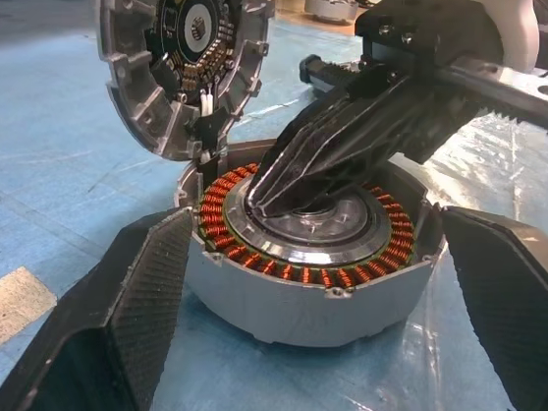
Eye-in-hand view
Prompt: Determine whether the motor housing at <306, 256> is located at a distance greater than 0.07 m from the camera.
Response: Yep

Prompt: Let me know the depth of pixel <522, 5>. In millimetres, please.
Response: 129

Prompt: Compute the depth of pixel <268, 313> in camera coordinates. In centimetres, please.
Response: 10.7

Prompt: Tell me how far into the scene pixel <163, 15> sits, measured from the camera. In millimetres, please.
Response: 116

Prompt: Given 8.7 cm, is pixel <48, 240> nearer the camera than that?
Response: Nope

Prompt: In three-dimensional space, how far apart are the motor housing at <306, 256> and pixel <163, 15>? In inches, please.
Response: 3.3

